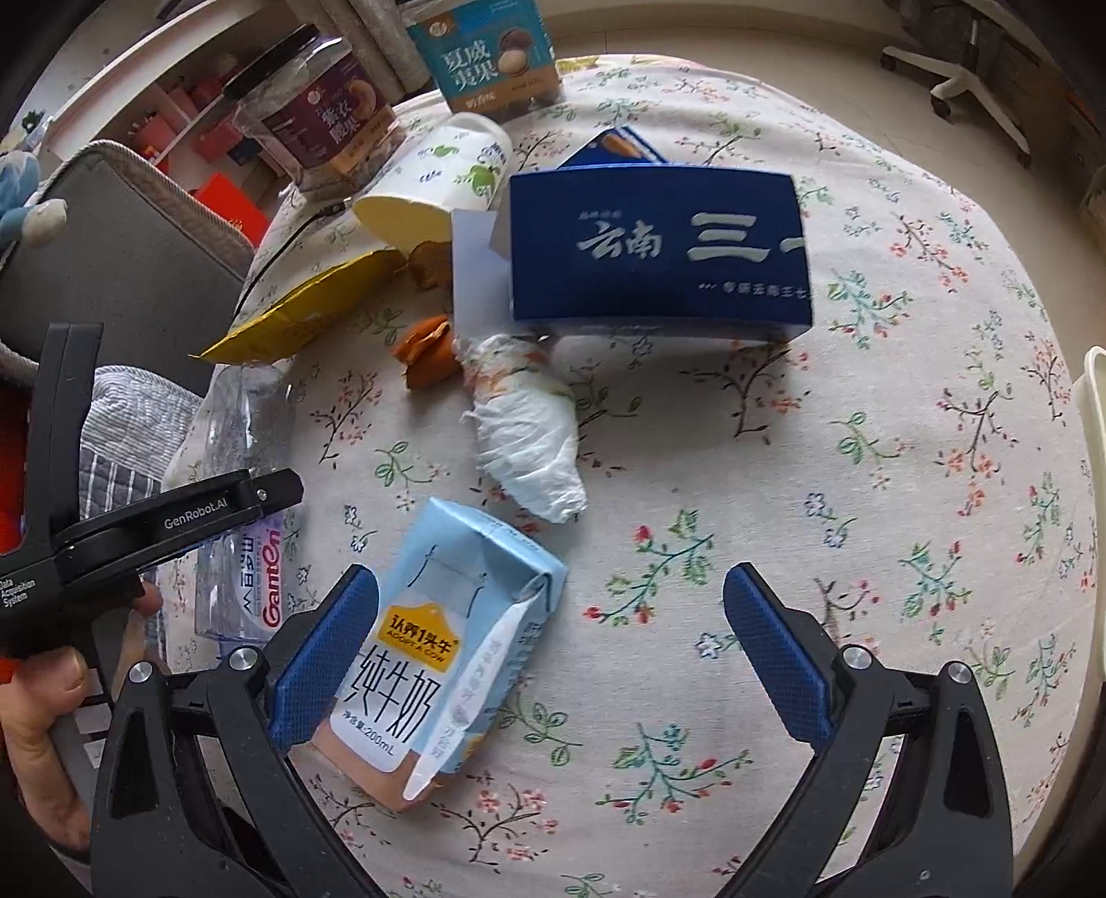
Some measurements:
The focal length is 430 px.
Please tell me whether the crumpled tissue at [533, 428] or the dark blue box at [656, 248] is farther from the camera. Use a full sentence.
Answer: Of the crumpled tissue at [533, 428] and the dark blue box at [656, 248], the camera is farther from the crumpled tissue.
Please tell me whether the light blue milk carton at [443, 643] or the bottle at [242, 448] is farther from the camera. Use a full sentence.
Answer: Of the light blue milk carton at [443, 643] and the bottle at [242, 448], the camera is farther from the bottle.
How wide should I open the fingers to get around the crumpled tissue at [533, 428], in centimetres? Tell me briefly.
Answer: The crumpled tissue at [533, 428] measures 3.7 centimetres across.
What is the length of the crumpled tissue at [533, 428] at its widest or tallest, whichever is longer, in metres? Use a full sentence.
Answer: The physical length of the crumpled tissue at [533, 428] comes to roughly 0.069 metres.
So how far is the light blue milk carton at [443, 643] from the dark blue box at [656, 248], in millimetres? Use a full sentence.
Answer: The Euclidean distance from the light blue milk carton at [443, 643] to the dark blue box at [656, 248] measures 153 millimetres.
